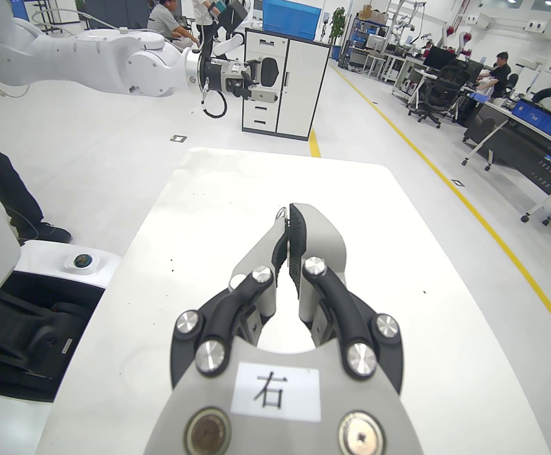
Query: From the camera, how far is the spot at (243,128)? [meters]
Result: approximately 2.30 m
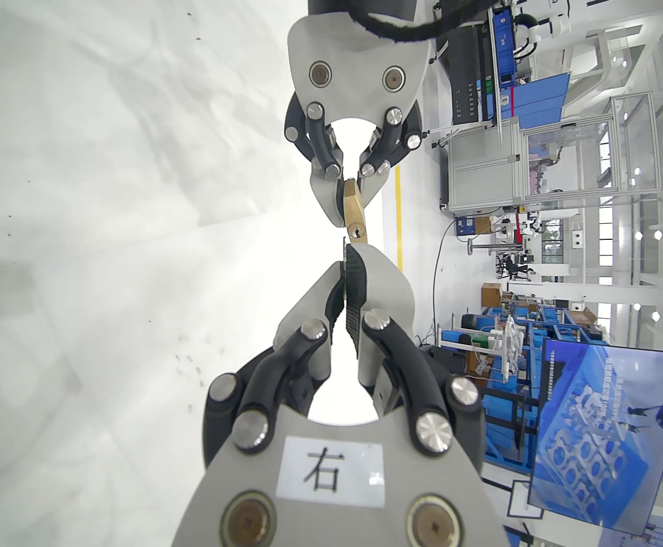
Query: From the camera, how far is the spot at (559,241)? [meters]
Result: approximately 5.74 m
